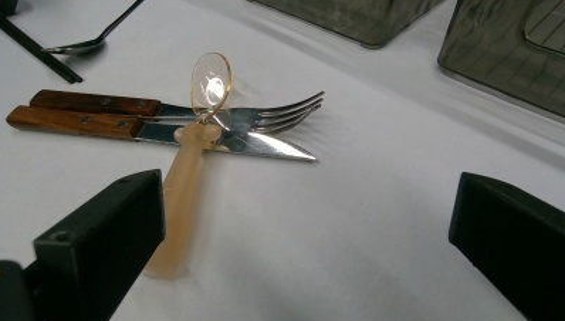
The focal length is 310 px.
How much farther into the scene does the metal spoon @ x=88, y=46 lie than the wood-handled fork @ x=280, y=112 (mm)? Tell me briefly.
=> 73 mm, approximately.
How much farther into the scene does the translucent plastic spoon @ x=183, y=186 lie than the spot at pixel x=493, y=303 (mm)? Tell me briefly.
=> 31 mm, approximately.
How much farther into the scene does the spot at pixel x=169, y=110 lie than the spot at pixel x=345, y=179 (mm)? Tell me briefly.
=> 36 mm, approximately.
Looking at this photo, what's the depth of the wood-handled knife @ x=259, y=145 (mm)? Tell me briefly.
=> Close to 168 mm.
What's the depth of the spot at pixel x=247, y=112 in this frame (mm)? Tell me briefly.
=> Maybe 182 mm.
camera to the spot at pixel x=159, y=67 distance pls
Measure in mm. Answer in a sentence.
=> I'd estimate 231 mm.
